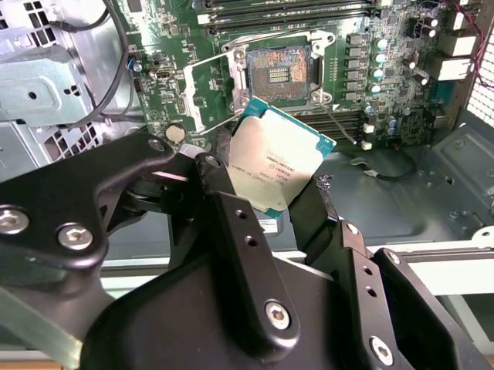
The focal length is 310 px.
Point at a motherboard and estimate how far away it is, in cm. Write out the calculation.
Position in the image: (376, 67)
Edge pixels: (133, 74), (467, 74)
Apparent size = 467 - 133 = 334 px
Real size ≈ 30.3 cm
Depth = focal length · real size / apparent size = 310 · 30.3 / 334 = 28.1 cm
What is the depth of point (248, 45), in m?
0.276
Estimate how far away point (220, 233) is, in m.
0.081
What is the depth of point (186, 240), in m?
0.100
